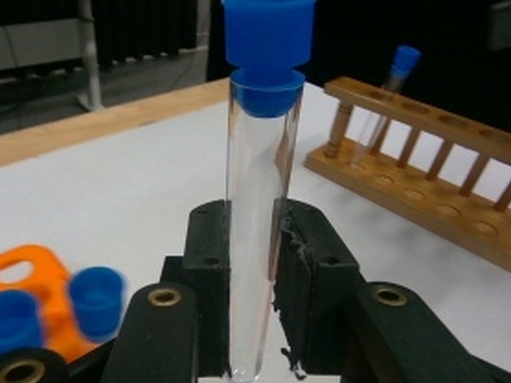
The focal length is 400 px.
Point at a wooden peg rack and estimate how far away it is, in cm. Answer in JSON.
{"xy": [460, 197], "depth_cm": 35.4}
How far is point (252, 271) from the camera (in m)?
0.085
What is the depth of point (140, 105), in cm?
52.2
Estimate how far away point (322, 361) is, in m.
0.082
